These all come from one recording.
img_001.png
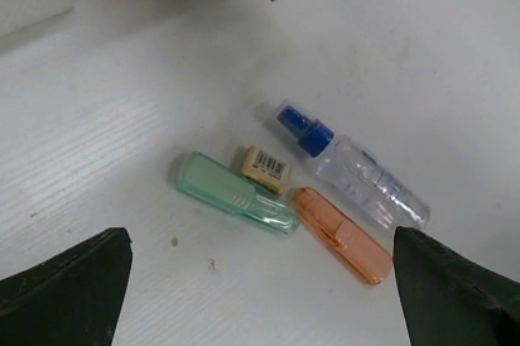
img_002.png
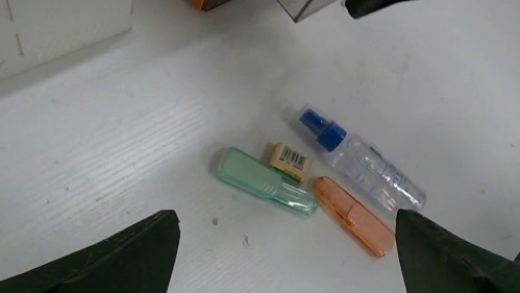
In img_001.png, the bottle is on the right.
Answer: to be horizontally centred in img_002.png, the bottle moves left.
